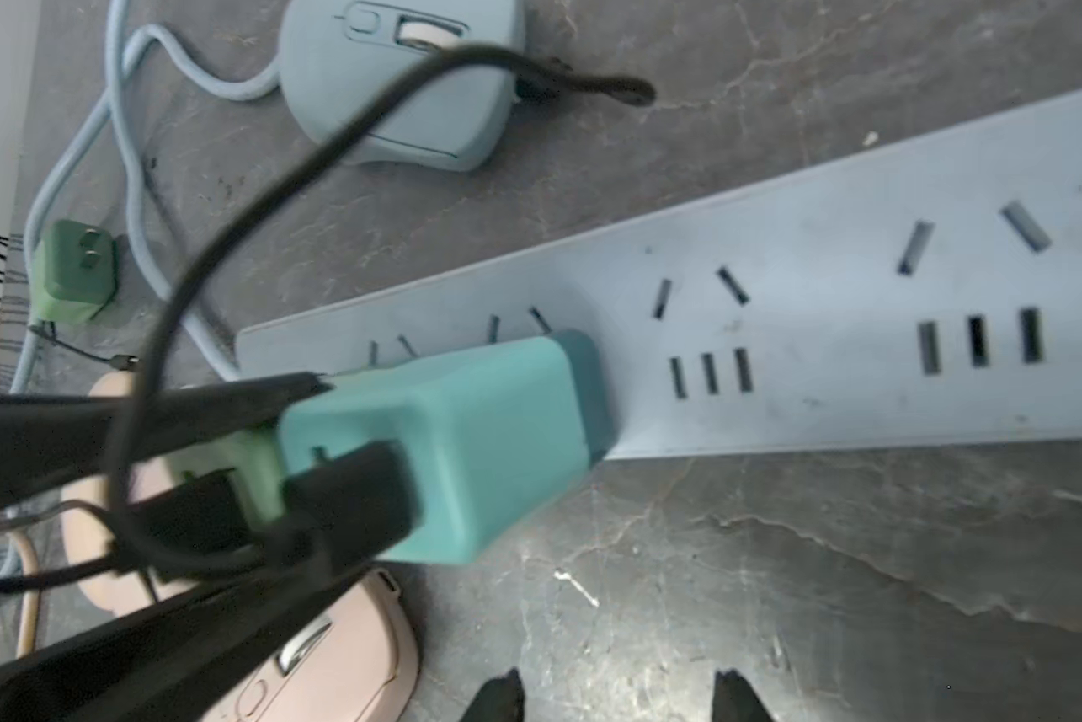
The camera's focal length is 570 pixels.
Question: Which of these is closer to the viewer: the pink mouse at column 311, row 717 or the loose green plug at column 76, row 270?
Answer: pink mouse

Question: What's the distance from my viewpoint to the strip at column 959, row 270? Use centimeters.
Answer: 8.2

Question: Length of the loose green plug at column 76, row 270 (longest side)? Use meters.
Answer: 0.057

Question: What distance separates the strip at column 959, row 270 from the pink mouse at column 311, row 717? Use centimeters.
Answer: 19.0

